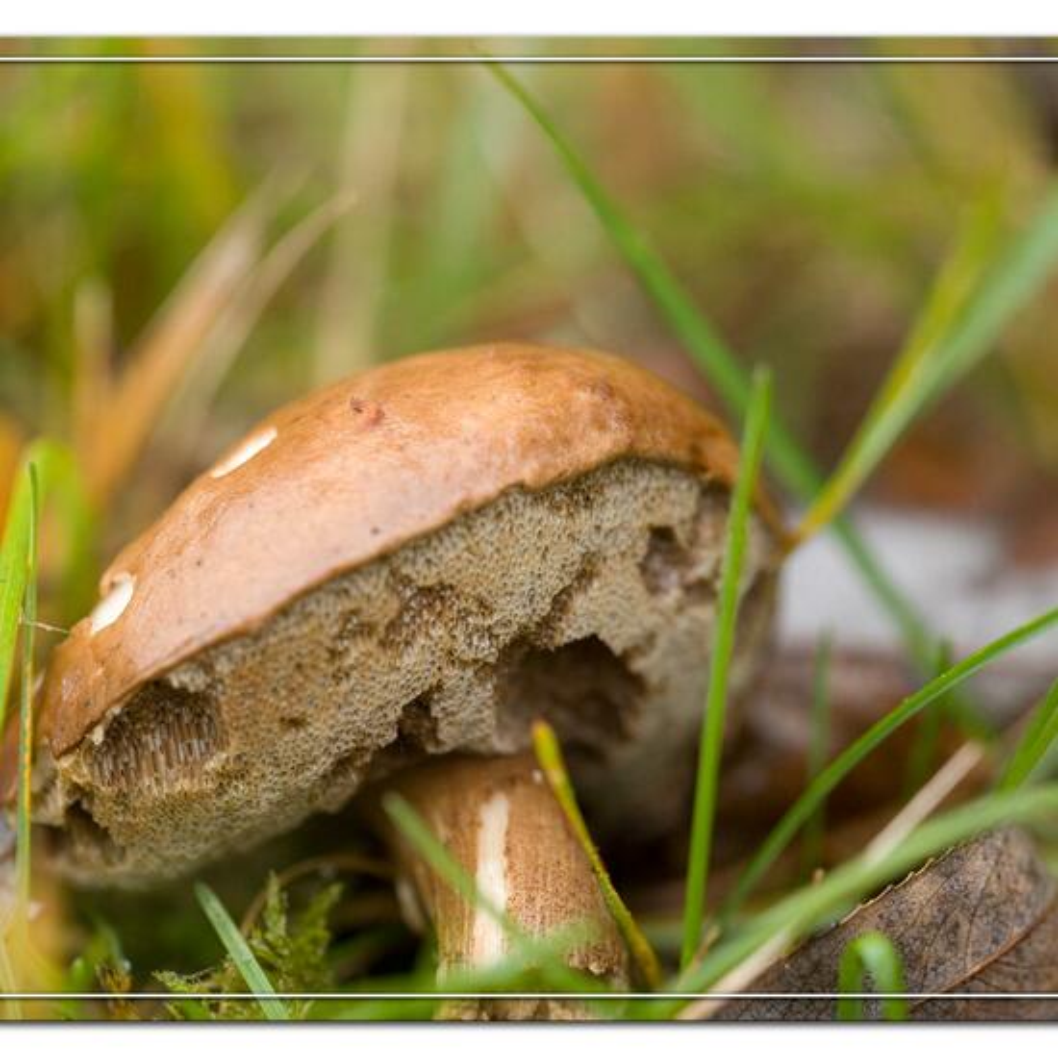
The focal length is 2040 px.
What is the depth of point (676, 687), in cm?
22.0
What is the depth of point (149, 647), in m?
0.185
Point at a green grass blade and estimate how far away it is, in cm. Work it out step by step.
Position in the image: (724, 370)
Opposite edges: (499, 64), (932, 658)
Apparent size = √((932 - 499)² + (658 - 64)²) = 735 px
Physical size ≈ 8.7 cm
Depth = focal length · physical size / apparent size = 2040 · 8.7 / 735 = 24.1 cm
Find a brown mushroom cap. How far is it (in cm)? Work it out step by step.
Position in the image: (397, 599)
Opposite edges: (45, 760), (731, 449)
Apparent size = √((731 - 45)² + (760 - 449)²) = 753 px
Physical size ≈ 7.1 cm
Depth = focal length · physical size / apparent size = 2040 · 7.1 / 753 = 19.2 cm
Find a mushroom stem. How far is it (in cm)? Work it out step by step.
Position in the image: (504, 874)
Opposite edges: (443, 760), (583, 1016)
Apparent size = √((583 - 443)² + (1016 - 760)²) = 292 px
Physical size ≈ 3.0 cm
Depth = focal length · physical size / apparent size = 2040 · 3.0 / 292 = 21.0 cm
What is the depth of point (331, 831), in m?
0.223
